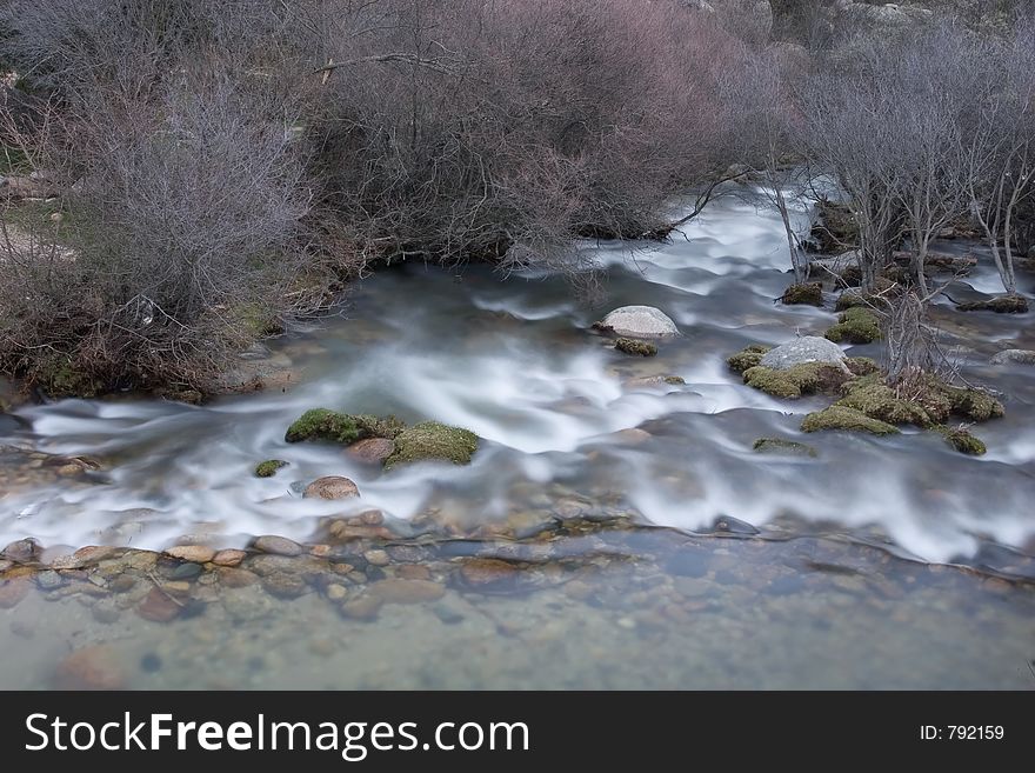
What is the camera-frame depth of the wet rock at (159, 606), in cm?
629.7
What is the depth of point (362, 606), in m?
6.422
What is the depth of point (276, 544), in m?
7.098
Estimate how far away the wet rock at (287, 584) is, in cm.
663.3
